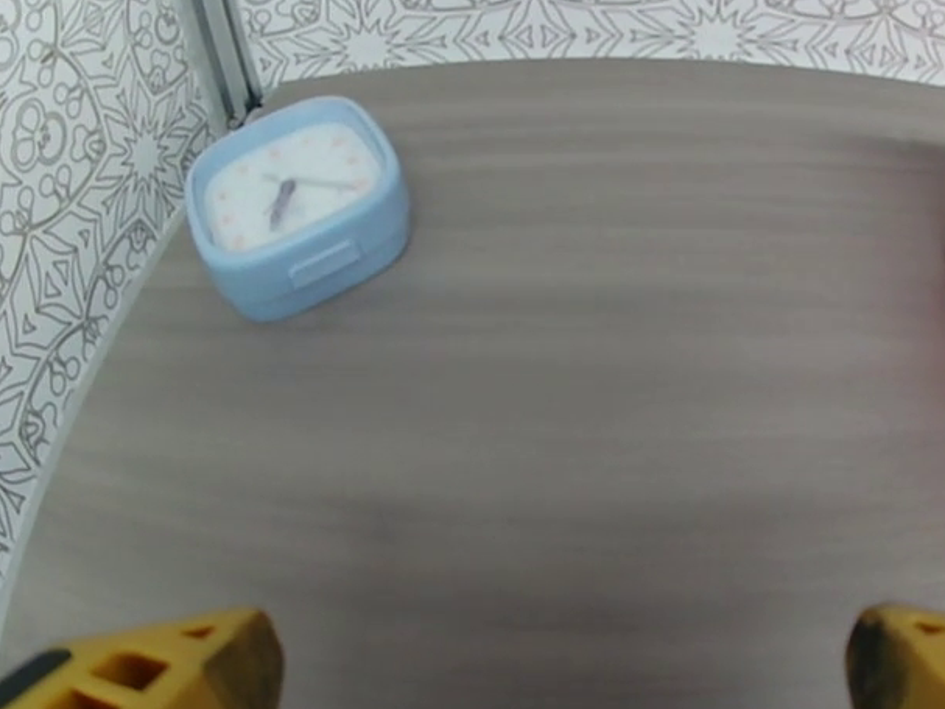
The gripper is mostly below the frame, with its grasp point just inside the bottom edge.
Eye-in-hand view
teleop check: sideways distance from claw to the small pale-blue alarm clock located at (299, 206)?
Taken left-right from the claw, the small pale-blue alarm clock located at (299, 206) is located 10 centimetres to the left.
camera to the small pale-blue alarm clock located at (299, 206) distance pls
By my estimate, the small pale-blue alarm clock located at (299, 206) is 25 centimetres from the camera.
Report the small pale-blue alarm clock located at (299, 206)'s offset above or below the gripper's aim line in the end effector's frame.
In the end effector frame, the vertical misalignment between the approach axis and the small pale-blue alarm clock located at (299, 206) is 2 centimetres up.
